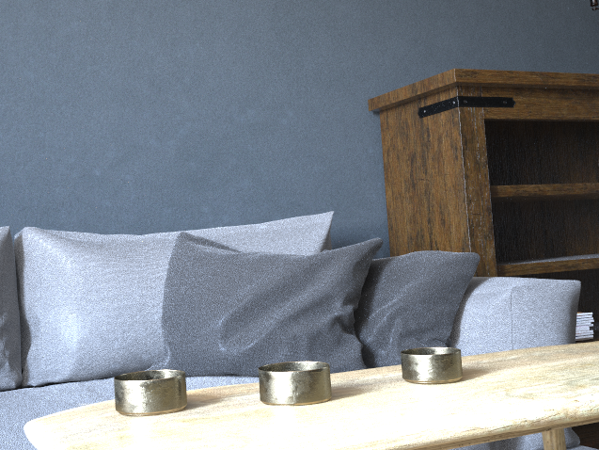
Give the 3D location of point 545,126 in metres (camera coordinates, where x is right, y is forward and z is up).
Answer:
(0.88, 3.05, 0.35)

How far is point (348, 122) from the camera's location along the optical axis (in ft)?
8.93

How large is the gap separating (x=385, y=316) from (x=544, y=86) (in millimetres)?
1024

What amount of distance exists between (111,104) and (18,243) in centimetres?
56

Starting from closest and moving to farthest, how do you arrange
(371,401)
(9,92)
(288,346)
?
(371,401) → (288,346) → (9,92)

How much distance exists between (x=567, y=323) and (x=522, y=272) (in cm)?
62

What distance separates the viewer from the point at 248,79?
257cm

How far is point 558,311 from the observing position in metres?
1.89

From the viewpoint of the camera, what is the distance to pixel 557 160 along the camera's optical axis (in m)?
3.06

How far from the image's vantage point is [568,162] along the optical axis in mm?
3086

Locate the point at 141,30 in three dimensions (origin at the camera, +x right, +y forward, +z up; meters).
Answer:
(-0.47, 2.42, 0.57)

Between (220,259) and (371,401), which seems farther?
(220,259)

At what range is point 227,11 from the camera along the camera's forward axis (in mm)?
2548

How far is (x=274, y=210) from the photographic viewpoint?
2.58 metres

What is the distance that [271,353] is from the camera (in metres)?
1.79

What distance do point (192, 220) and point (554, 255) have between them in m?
1.35

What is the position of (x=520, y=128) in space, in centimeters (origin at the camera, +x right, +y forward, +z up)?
(78, 299, 34)

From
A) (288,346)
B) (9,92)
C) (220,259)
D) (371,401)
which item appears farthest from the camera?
(9,92)

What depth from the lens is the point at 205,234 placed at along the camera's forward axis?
2.18 metres

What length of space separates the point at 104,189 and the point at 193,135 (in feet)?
1.05

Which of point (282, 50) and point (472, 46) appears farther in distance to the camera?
point (472, 46)

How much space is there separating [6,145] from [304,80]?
0.96 meters

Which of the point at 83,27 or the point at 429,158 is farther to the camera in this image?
the point at 429,158
